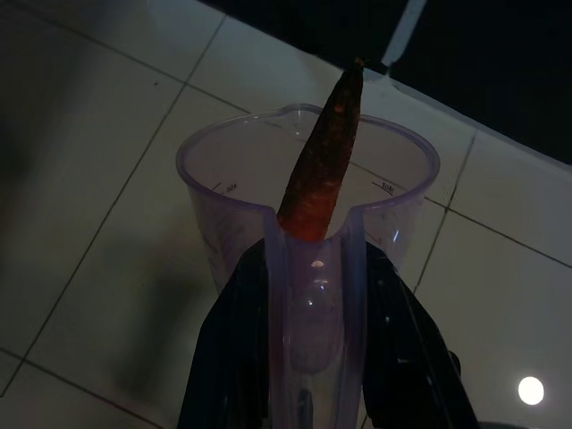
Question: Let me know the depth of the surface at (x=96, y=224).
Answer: approximately 28.2 inches

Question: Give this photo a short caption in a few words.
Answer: Gripper at a plastic jug

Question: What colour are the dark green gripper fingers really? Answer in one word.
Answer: Black

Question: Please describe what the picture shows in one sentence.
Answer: In dim light, a black gripper is at the handle of a clear, purplish plastic measuring jug on a pale tiled surface, with a reddish-orange carrot at the jug's opening.

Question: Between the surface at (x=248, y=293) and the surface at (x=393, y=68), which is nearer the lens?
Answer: the surface at (x=248, y=293)

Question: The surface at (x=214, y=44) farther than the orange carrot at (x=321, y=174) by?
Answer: approximately 25.6 inches

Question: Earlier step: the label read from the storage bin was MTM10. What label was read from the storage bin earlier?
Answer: The label read from the storage bin was MTM10.

